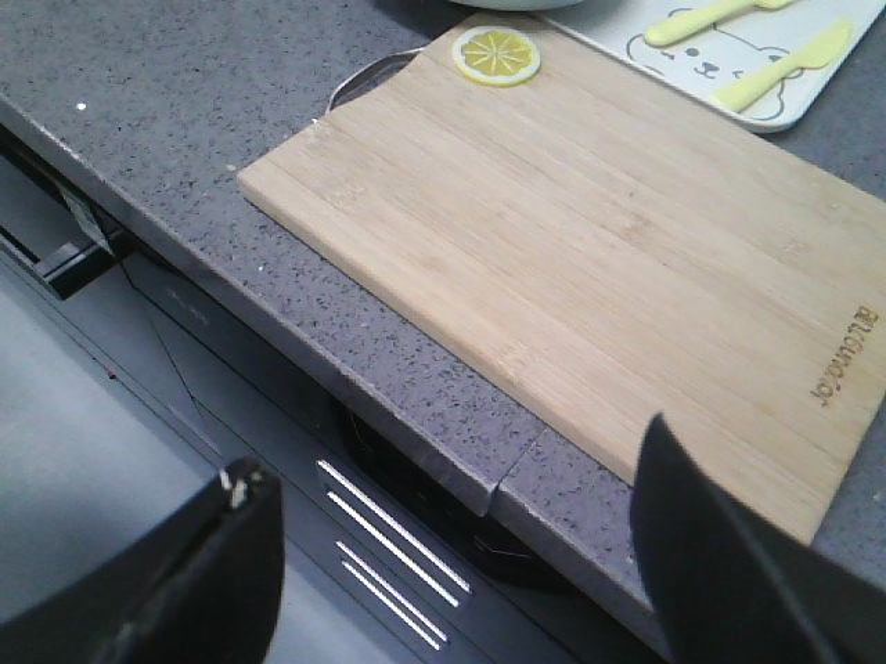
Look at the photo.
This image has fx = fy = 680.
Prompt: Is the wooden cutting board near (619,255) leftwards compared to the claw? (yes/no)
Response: no

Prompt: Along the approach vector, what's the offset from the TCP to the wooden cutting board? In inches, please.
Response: 9.9 inches

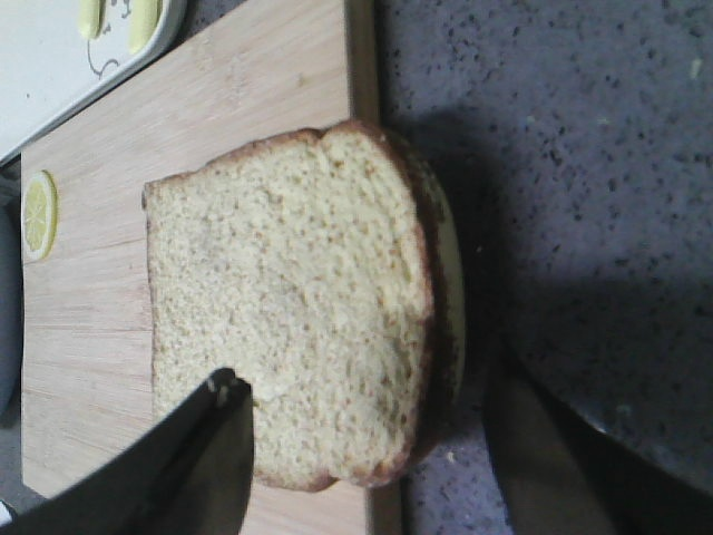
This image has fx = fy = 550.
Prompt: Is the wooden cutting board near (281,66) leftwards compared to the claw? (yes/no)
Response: yes

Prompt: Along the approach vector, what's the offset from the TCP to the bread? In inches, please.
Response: 2.3 inches

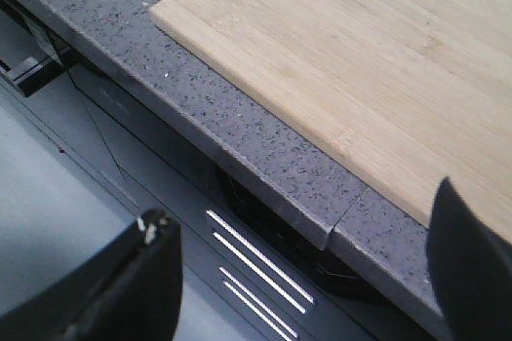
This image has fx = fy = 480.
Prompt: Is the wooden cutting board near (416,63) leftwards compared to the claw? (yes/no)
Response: no

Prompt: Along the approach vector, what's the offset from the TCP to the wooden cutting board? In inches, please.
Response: 10.0 inches

